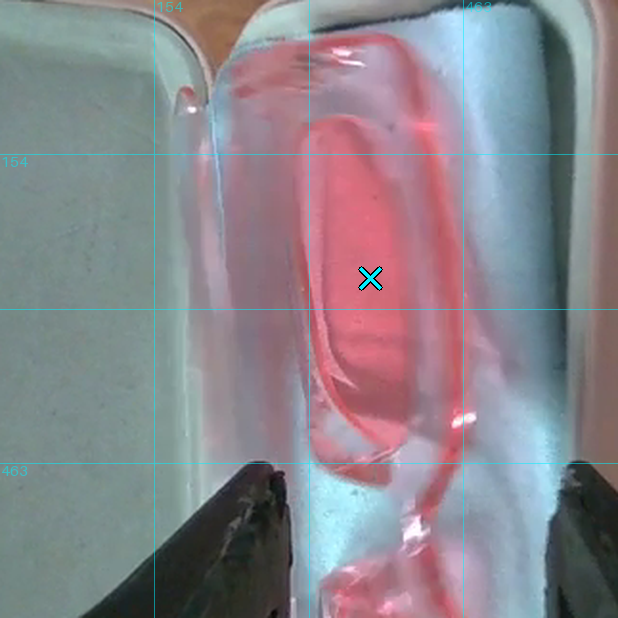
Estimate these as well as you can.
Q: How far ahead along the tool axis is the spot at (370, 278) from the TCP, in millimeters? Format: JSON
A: {"result_mm": 29}
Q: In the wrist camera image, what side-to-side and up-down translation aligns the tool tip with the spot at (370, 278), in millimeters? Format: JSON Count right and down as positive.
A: {"right_mm": -8, "down_mm": -14}
